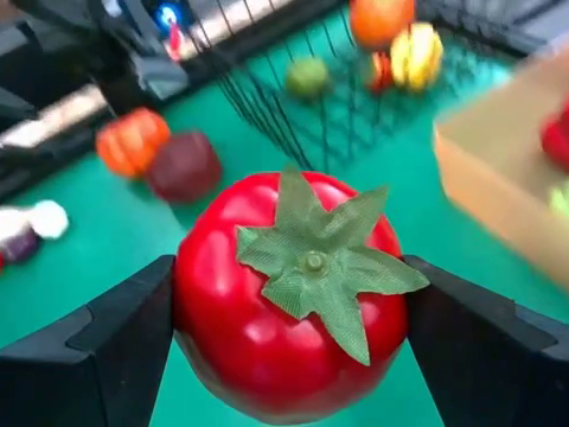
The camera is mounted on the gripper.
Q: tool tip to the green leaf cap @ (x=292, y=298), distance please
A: Approx. 2.4 centimetres
